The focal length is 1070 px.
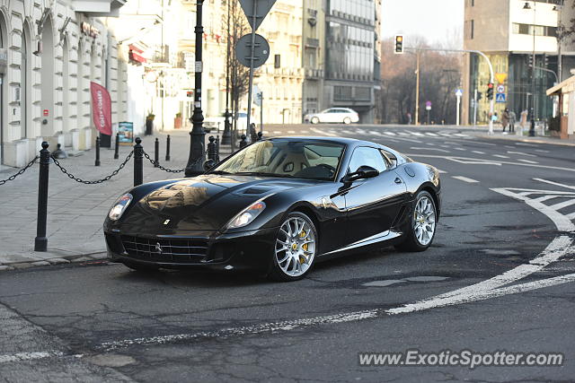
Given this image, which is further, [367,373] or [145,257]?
[145,257]

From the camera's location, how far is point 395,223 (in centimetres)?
1044

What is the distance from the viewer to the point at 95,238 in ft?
38.3

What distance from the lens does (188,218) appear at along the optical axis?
8.59 m

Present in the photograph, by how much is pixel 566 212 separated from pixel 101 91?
17587 millimetres

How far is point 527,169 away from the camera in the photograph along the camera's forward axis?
90.8ft

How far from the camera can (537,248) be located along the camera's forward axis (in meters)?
11.1

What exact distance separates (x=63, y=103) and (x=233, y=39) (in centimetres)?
1348

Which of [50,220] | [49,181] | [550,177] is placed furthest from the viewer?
[550,177]

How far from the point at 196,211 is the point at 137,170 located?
4302 millimetres

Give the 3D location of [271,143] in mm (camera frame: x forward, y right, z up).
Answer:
(10352, -152, 470)

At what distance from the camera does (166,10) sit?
66500 millimetres

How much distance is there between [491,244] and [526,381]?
6.17 m

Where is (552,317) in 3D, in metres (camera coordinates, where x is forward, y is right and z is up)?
(7.22, 1.79, -0.85)

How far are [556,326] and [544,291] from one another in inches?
55.8

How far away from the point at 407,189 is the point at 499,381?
17.2 ft

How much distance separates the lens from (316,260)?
9.19 meters

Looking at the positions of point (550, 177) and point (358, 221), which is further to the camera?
point (550, 177)

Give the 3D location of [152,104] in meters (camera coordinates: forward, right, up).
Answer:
(60.88, -7.71, 4.97)

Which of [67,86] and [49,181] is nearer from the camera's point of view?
[49,181]

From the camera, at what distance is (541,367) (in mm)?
5777

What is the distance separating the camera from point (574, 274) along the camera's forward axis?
9281 millimetres

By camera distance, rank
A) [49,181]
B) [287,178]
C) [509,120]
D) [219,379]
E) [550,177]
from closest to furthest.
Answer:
[219,379] < [287,178] < [49,181] < [550,177] < [509,120]
